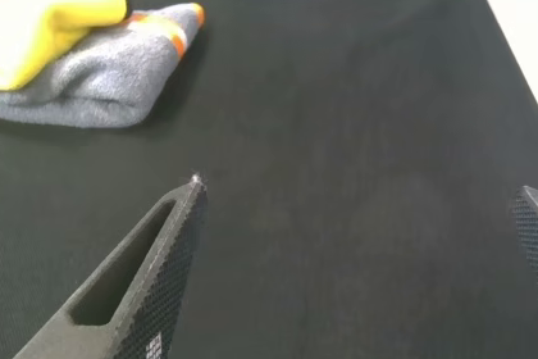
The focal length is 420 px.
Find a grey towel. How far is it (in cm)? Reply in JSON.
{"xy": [96, 90], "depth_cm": 37.8}
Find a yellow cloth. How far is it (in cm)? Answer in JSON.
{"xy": [12, 27], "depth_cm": 36.3}
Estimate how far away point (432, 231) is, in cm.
34.5
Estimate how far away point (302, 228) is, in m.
0.343
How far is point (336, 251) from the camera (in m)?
0.330
